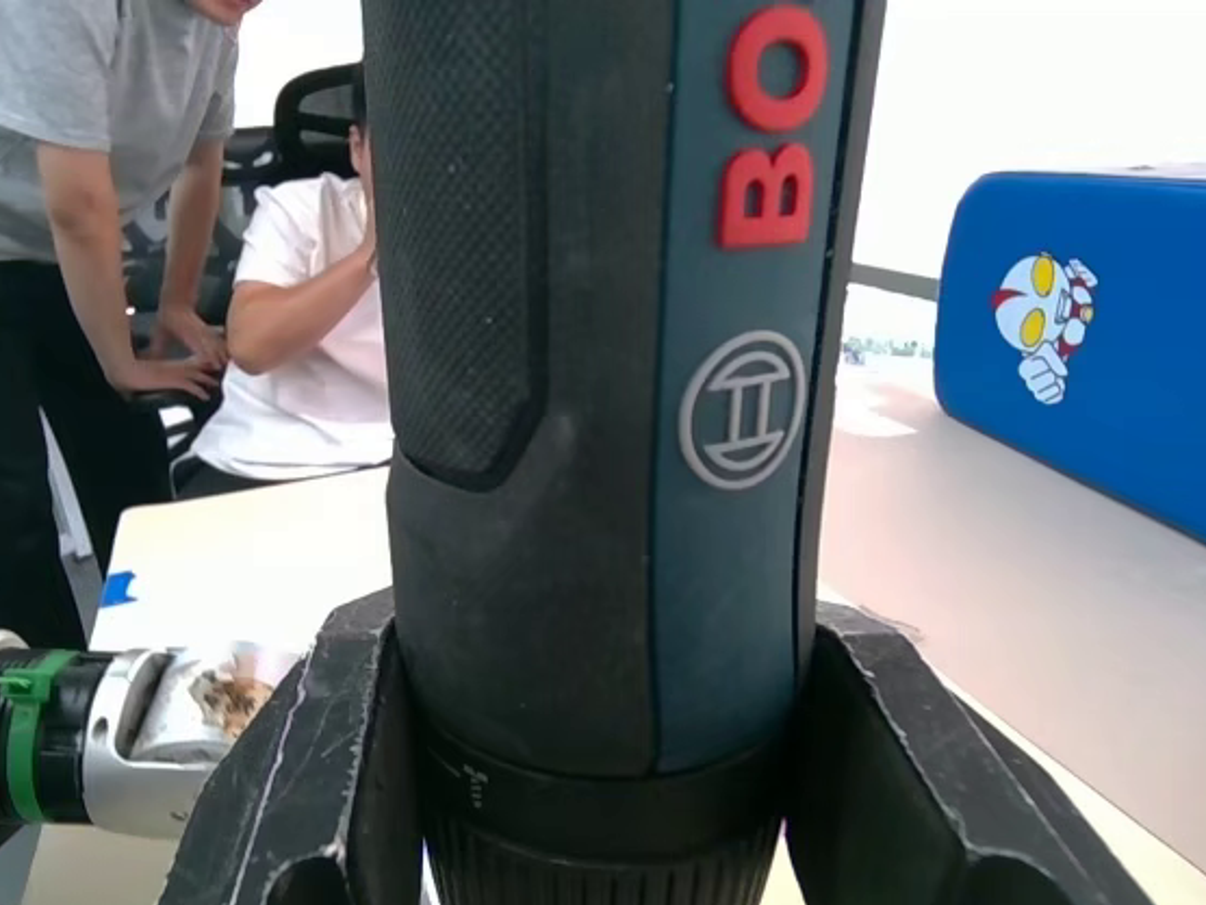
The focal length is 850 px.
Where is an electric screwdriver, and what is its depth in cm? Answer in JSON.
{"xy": [614, 239], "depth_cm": 5.5}
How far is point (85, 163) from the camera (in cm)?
95.9
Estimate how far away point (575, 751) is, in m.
0.067
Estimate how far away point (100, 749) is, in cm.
25.2
